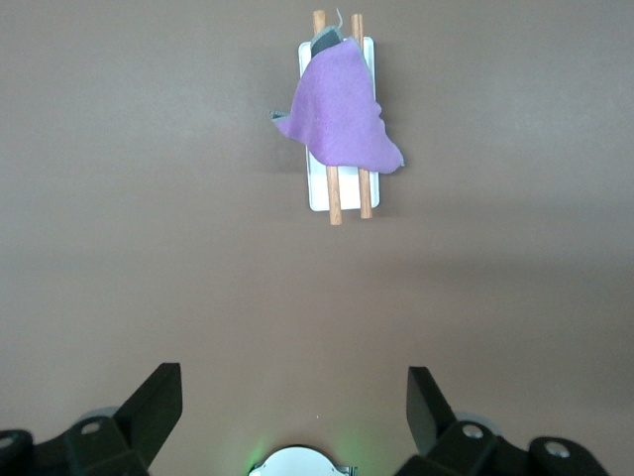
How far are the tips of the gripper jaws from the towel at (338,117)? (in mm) Around 350 millimetres.
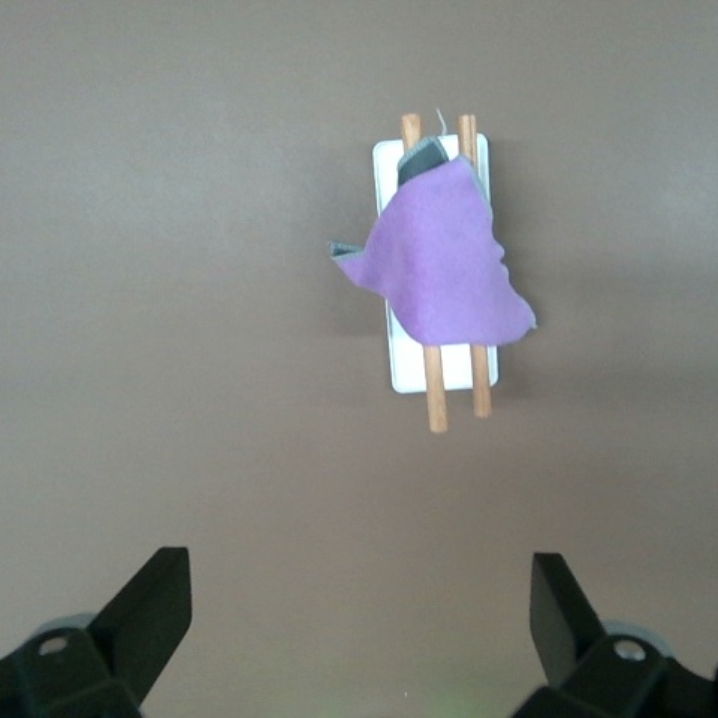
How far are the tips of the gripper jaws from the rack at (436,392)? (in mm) Around 305 millimetres.
